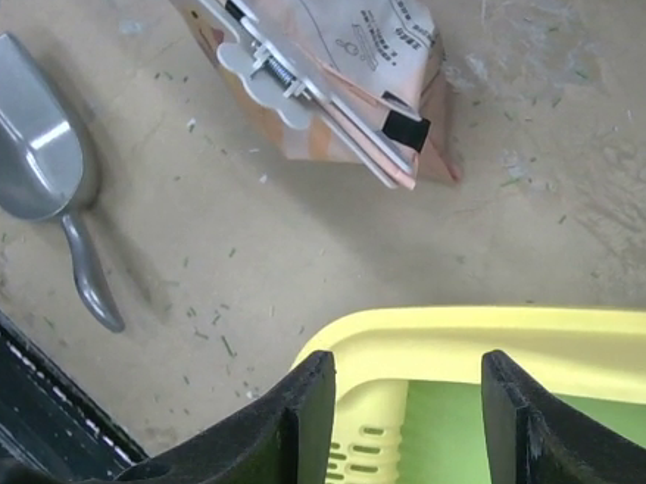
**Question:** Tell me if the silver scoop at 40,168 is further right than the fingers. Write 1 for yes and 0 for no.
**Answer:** 0

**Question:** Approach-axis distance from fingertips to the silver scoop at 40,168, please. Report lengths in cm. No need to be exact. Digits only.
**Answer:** 28

